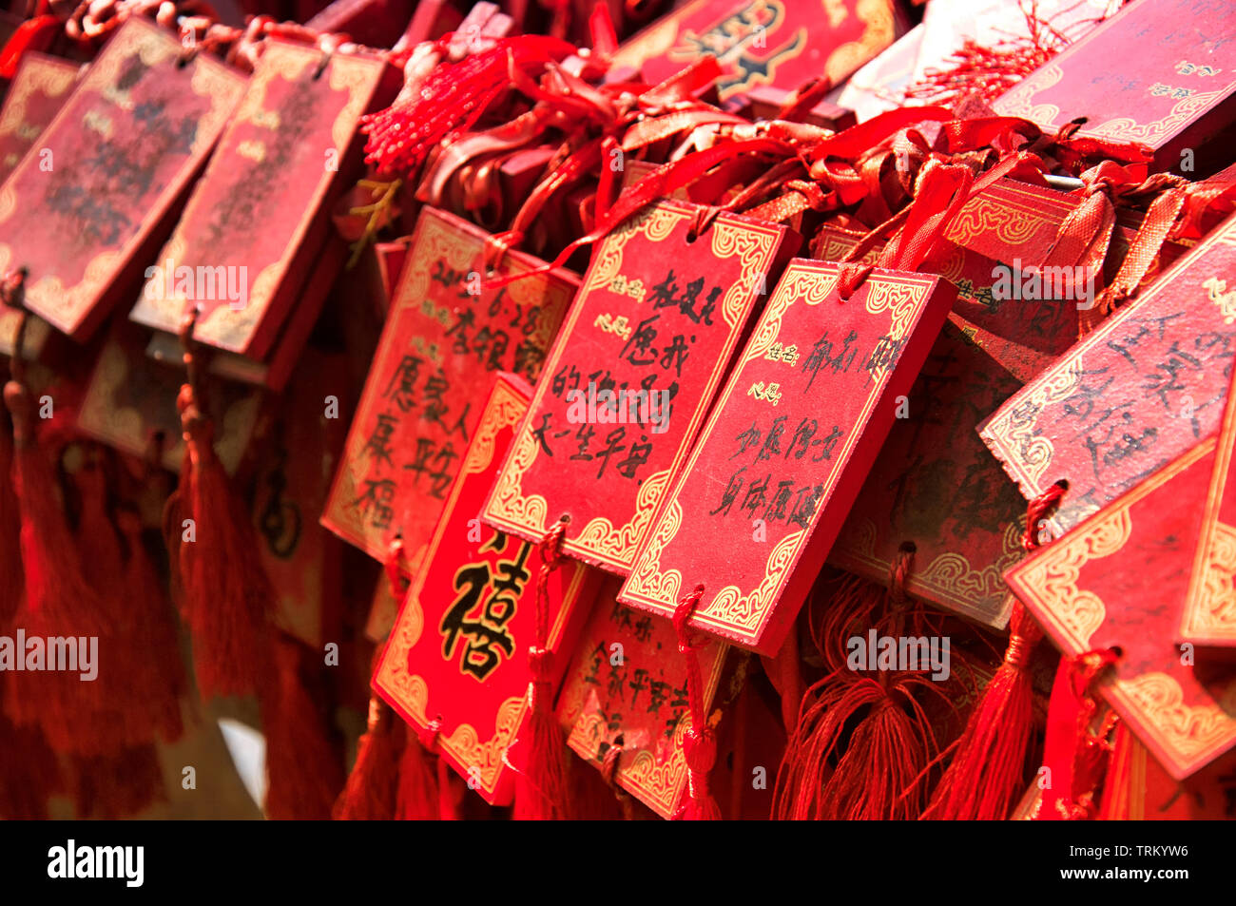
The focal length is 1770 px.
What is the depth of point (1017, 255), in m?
0.398
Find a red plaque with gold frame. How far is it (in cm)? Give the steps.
Pixel: (477, 620)
Opposite edges: (462, 775), (507, 375)
Size in pixels = sqrt((507 - 462)^2 + (775 - 375)^2) = 403 px
Actual size ≈ 10.8 cm
Distance = focal length * actual size / size in pixels = 1770 * 10.8 / 403 = 47.4 cm
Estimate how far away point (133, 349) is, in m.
0.579
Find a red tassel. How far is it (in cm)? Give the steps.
Pixel: (218, 561)
Opposite edges: (188, 320), (236, 691)
Size in pixels = sqrt((236 - 188)^2 + (691 - 320)^2) = 374 px
Actual size ≈ 11.7 cm
Distance = focal length * actual size / size in pixels = 1770 * 11.7 / 374 = 55.4 cm
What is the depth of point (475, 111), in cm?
50.9
